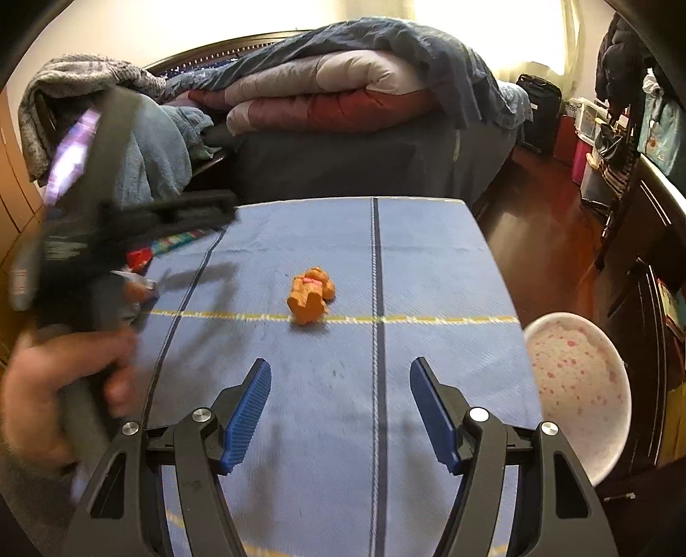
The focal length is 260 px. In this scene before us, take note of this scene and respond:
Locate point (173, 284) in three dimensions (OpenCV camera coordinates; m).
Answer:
(-0.165, -0.010, 0.223)

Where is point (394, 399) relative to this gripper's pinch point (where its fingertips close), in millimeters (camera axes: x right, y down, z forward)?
(31, 25, 13)

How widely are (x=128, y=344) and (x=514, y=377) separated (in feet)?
0.790

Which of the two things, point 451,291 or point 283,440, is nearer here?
point 283,440

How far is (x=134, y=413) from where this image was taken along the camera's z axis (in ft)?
0.461

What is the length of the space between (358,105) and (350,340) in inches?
15.18

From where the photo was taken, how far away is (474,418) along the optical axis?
6.9 centimetres

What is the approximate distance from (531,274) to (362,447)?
1041 mm

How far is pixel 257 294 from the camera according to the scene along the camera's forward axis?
0.203 m

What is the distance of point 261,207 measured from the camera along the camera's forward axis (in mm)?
289

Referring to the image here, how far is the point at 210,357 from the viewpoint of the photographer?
6.67 inches

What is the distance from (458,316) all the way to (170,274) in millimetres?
270

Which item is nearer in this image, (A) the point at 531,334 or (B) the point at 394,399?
(B) the point at 394,399

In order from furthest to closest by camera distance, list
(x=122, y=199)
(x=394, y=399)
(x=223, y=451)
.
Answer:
(x=122, y=199) > (x=394, y=399) > (x=223, y=451)

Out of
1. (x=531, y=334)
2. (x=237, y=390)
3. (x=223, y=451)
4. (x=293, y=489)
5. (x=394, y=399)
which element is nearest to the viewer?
(x=223, y=451)

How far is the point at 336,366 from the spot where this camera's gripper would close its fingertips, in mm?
32

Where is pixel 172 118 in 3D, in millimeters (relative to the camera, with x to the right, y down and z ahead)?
(-447, -471, 478)

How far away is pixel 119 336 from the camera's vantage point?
0.110m

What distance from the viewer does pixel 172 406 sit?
146 millimetres

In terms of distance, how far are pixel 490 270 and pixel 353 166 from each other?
1.166 feet

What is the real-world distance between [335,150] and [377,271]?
0.364 meters

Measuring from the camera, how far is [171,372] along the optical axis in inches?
6.41

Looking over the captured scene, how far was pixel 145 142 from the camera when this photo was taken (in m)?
0.434

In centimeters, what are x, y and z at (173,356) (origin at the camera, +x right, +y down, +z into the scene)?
(-12.9, 4.9, 17.2)

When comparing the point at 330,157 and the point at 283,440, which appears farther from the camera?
the point at 330,157

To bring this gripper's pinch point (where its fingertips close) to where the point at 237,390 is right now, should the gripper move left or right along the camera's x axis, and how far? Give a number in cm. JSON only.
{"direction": "left", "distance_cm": 3.9}

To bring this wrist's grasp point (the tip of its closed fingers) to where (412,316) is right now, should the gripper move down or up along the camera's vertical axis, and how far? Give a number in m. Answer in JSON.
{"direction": "up", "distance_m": 0.021}
